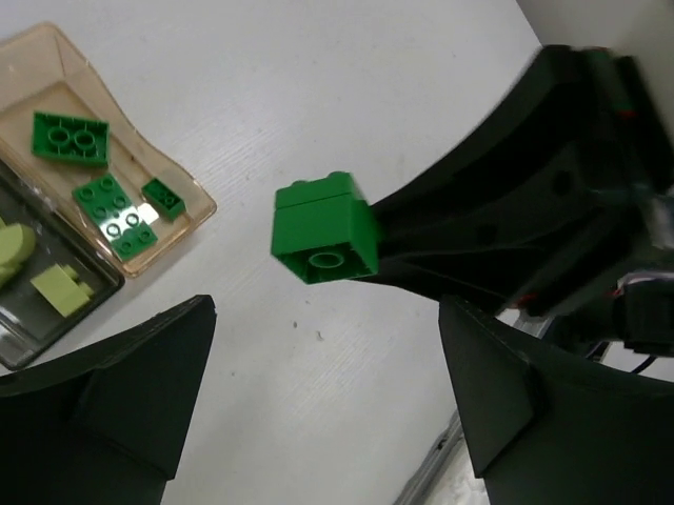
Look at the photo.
**How far does the spot at pixel column 441, row 21 lie from the point of view of this shot (cm)?**
Roughly 52.3cm from the viewpoint.

**How far does the spot at pixel column 24, row 307 lie from the point of view of this shot (cm)?**
Roughly 29.2cm from the viewpoint.

**How far does the spot at pixel column 40, row 349 lie from the point of view of this shot (cm)?**
Roughly 28.3cm from the viewpoint.

